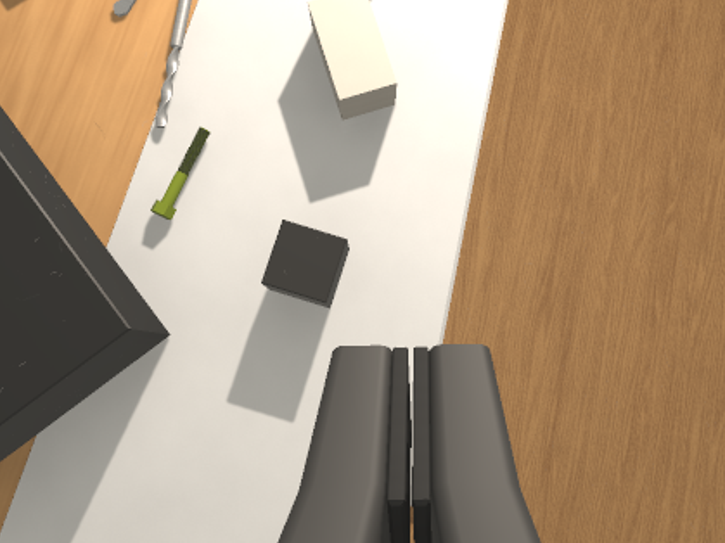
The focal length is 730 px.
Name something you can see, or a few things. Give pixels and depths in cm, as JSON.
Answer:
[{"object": "cube", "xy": [305, 263], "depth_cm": 31.7}, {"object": "bolt", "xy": [180, 177], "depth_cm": 34.6}, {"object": "block", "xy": [353, 52], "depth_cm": 33.1}]

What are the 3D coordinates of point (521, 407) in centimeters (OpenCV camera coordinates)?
(25.2, 21.5, 115.2)

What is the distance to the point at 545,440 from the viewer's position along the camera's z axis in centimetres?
114.5

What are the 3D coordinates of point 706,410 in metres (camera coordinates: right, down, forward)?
(0.550, 0.223, 1.146)

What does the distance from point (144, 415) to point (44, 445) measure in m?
0.045

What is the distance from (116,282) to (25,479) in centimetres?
10.0

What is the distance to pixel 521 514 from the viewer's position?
8.1 centimetres

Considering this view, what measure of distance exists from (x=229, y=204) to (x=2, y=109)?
4.53 inches

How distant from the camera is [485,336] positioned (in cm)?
116.8

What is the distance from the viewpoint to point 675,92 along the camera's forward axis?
121.4cm

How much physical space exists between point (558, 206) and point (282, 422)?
94.3 cm

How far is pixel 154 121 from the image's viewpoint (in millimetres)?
357

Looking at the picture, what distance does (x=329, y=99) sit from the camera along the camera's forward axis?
1.172ft

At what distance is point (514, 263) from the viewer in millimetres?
1182

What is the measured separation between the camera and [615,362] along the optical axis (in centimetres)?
115.9
